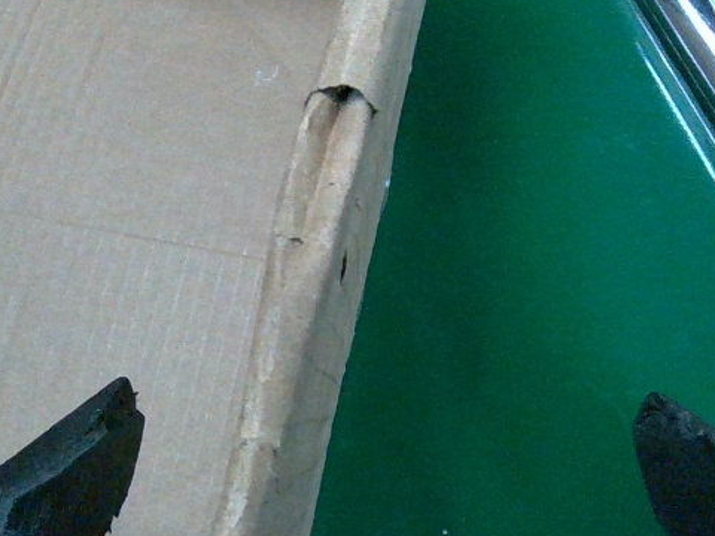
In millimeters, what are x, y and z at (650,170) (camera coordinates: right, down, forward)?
(144, -48, 299)

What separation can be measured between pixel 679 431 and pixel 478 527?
0.597ft

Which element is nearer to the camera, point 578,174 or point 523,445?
point 523,445

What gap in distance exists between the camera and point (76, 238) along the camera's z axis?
0.27 m

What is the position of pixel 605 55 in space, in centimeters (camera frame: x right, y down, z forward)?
(12.9, -11.1, 31.6)

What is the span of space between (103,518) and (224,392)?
6.41 inches

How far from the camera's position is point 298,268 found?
0.07m

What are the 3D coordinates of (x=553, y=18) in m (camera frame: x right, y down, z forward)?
(0.104, -0.133, 0.320)

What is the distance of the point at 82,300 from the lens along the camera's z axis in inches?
10.17

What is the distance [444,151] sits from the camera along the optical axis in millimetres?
294

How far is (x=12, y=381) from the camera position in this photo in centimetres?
24.9

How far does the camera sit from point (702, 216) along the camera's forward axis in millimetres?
293

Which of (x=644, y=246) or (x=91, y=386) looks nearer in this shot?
(x=91, y=386)

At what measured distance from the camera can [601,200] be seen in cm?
29.3

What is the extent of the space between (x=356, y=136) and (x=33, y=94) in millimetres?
272

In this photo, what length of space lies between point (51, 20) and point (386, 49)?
0.942ft

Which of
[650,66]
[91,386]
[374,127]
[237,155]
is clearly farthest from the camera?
[650,66]

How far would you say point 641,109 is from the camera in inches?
12.11

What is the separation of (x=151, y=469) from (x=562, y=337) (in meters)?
0.19

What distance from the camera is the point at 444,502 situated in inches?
10.01

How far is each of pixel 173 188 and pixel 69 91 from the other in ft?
0.25

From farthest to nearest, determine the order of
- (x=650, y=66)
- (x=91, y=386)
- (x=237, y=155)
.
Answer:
(x=650, y=66), (x=237, y=155), (x=91, y=386)

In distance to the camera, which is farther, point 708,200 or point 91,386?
point 708,200
